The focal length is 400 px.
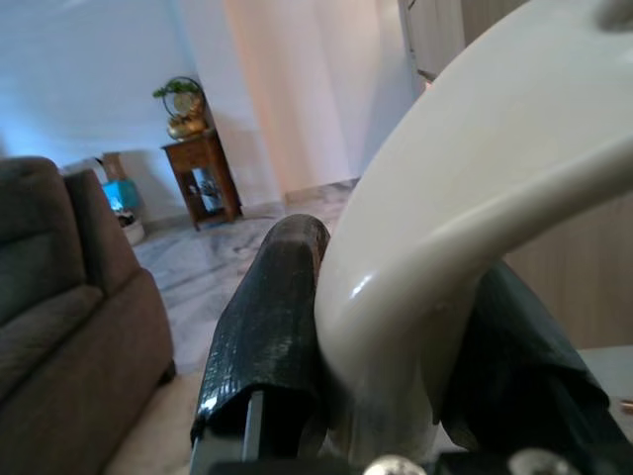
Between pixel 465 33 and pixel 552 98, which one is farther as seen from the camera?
pixel 465 33

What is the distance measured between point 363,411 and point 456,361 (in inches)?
0.68

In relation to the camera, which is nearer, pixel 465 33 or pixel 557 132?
pixel 557 132

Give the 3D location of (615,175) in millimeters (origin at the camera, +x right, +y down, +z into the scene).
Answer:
(40, -7, 54)

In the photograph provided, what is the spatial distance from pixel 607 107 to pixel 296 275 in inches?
1.97

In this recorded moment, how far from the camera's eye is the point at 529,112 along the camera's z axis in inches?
2.37

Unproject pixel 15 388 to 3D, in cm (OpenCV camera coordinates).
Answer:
(-66.6, 34.3, 87.3)

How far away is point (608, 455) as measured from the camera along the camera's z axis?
62 millimetres

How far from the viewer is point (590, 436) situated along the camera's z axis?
0.065 meters

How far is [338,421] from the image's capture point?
6.4 centimetres

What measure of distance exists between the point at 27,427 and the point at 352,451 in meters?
1.115

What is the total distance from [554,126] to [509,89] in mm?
10

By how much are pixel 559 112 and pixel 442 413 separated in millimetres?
52

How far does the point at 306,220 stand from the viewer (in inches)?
3.45

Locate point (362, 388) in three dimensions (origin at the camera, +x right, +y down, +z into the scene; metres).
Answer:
(0.006, 0.024, 0.061)

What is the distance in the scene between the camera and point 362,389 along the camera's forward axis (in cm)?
6.1

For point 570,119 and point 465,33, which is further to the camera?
point 465,33

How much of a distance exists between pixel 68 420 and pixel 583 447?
1.189 m

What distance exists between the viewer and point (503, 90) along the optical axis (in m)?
0.064

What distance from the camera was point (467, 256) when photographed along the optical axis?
0.063 meters

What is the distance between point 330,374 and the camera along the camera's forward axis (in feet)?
0.200
